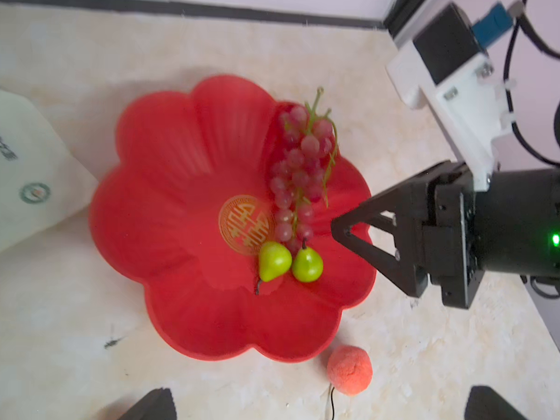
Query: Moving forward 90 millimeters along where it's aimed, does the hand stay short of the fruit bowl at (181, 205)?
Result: Yes
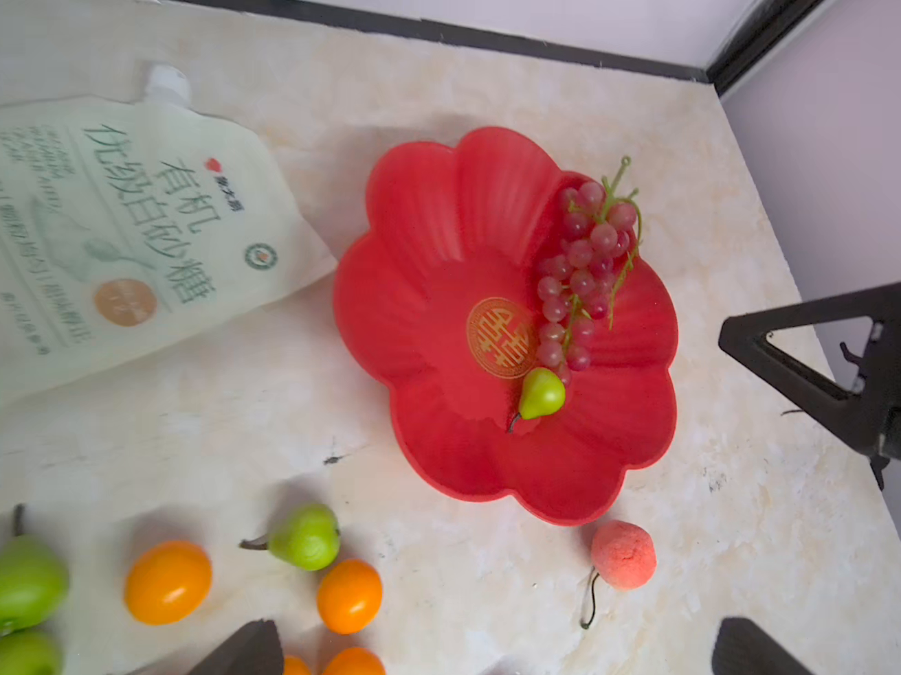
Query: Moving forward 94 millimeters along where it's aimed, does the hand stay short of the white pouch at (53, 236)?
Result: Yes
